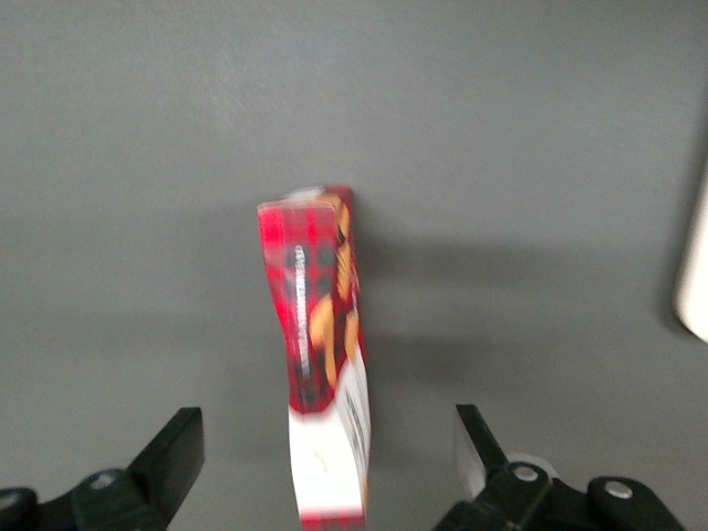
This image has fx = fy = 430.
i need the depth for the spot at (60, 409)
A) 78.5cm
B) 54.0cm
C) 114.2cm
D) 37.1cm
D
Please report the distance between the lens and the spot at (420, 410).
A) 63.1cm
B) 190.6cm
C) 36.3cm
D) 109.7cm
C
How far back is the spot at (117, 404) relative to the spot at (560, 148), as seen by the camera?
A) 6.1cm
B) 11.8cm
A
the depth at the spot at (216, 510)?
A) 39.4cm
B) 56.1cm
A
